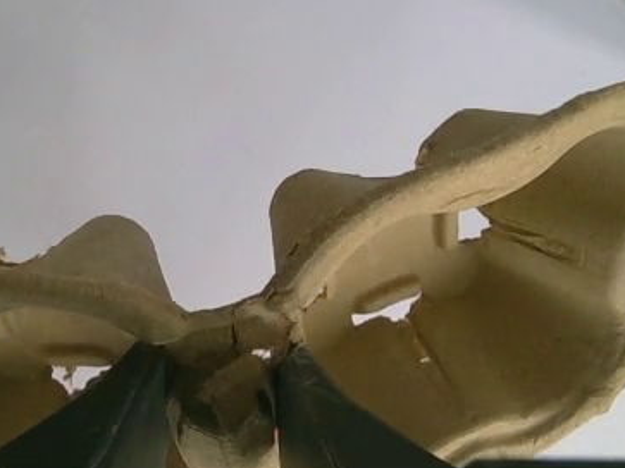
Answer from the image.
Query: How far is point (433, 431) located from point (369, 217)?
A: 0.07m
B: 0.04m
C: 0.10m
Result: A
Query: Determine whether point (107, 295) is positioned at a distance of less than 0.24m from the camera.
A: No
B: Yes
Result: B
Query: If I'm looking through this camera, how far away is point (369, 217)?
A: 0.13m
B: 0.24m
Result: A
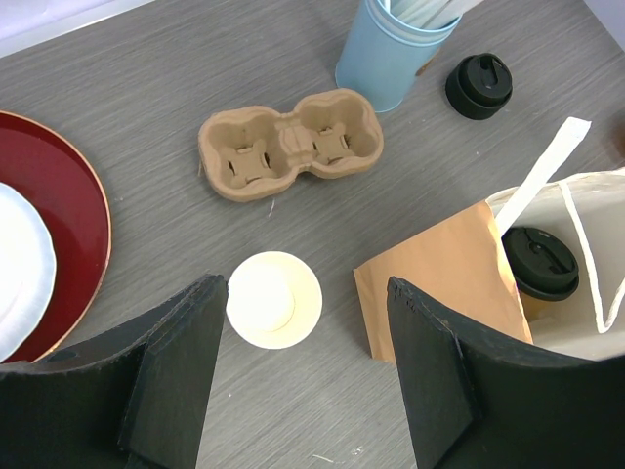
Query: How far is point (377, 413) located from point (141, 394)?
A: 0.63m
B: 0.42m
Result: B
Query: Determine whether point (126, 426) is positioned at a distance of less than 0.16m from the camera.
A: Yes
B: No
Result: A
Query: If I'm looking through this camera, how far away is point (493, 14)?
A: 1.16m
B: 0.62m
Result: B
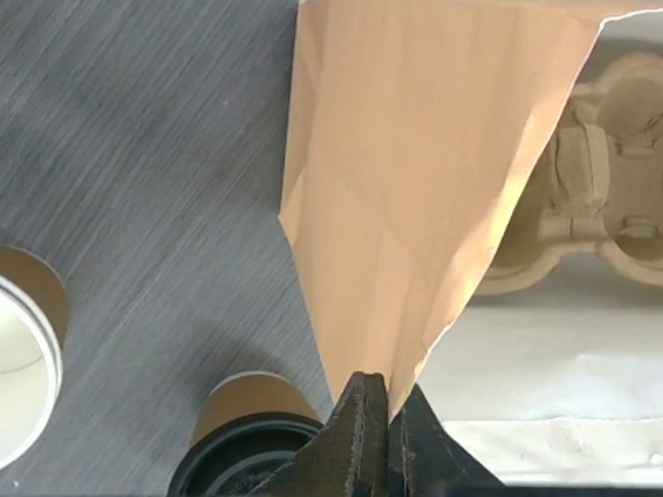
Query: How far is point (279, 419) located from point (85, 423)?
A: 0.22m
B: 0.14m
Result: B
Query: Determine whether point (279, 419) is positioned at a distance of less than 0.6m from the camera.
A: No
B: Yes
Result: B
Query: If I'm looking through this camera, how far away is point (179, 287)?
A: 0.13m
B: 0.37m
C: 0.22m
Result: B
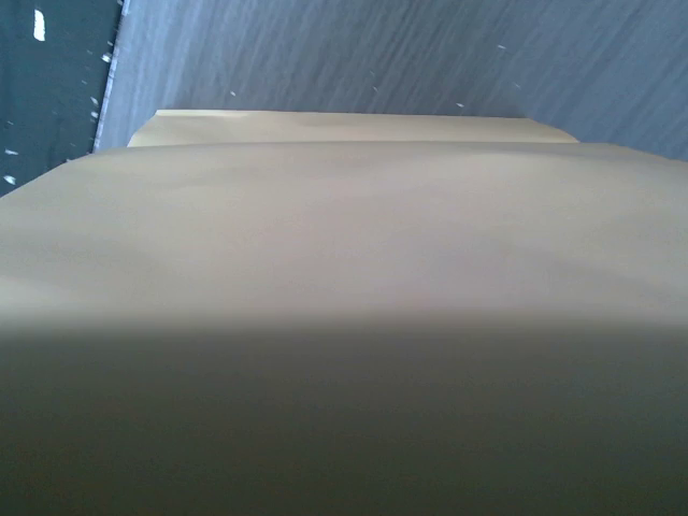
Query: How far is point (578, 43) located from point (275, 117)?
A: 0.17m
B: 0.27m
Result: A
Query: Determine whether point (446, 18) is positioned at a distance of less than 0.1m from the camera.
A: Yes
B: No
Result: B
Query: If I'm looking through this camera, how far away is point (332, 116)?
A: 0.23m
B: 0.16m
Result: A
